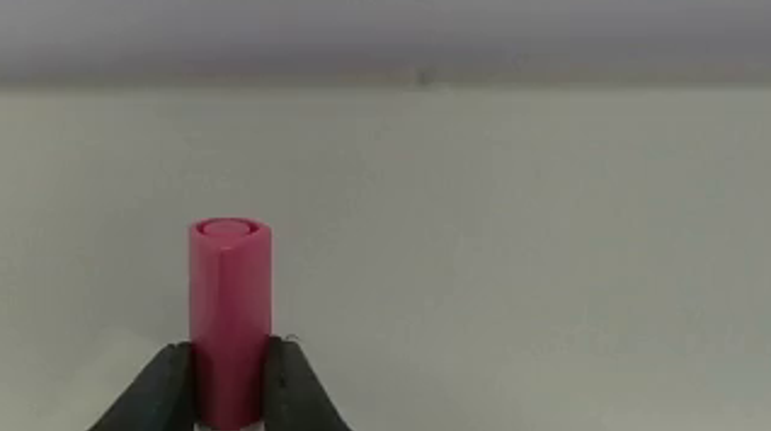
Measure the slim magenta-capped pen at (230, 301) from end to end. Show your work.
True size ≈ 3.1 cm
Edge pixels: (230, 219), (230, 429)
Size in pixels = 429 − 219 = 210 px
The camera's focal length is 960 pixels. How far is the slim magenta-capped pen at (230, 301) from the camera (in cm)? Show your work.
Distance from the camera = focal length × true size ÷ size in pixels = 960 × 3.1 ÷ 210 = 14.2 cm
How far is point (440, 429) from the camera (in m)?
0.300
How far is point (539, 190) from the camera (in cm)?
33.3
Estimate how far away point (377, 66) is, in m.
0.365
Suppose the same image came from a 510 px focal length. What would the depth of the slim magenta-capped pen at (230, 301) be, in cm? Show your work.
Distance from the camera = focal length × true size ÷ size in pixels = 510 × 3.1 ÷ 210 = 7.5 cm
